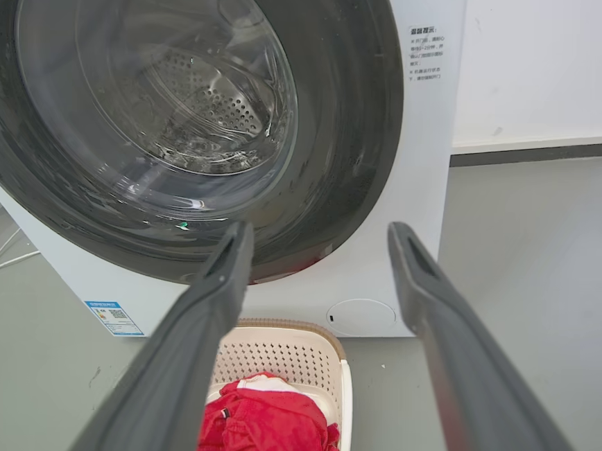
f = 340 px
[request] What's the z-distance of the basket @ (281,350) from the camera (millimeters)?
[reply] 557
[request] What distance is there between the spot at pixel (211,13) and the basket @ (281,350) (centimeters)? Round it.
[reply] 47
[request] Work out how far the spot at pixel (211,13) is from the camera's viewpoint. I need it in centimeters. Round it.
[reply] 33
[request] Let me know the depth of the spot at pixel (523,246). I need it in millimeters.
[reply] 753
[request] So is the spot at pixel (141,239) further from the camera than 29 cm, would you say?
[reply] yes
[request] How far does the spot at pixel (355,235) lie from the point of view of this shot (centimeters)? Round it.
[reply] 46
